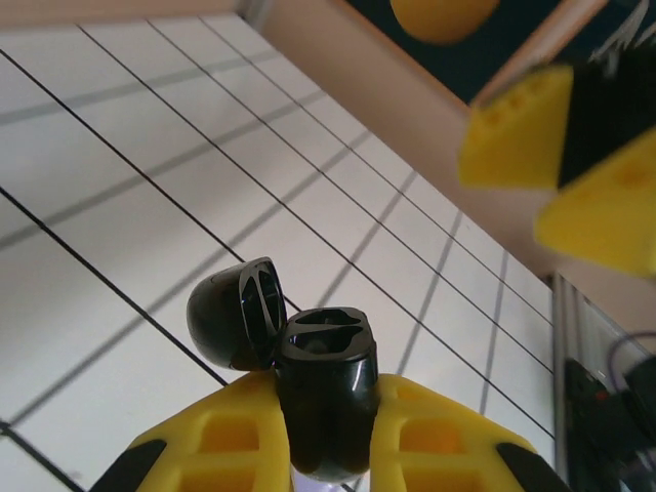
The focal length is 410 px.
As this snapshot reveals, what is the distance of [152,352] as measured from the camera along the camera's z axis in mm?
282

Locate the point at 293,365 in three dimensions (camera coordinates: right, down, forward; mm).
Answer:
(-6, 21, 73)

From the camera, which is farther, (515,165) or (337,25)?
(337,25)

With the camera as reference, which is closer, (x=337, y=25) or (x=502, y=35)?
(x=502, y=35)

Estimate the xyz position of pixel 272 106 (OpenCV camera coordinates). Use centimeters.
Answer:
(-7.4, -19.5, 55.6)

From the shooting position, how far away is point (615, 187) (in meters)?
0.12

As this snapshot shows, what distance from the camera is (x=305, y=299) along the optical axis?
0.38 m

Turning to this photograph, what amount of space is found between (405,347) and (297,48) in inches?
22.66

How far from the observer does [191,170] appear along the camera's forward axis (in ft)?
1.33

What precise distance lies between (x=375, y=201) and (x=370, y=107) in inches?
10.13

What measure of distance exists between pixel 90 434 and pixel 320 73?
2.186 ft

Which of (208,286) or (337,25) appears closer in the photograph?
(208,286)

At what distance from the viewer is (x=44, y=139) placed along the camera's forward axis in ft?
1.11

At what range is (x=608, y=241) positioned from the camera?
128mm

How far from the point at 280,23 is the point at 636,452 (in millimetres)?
804

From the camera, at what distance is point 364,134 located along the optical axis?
0.65 m

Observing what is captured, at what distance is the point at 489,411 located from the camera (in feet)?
1.38
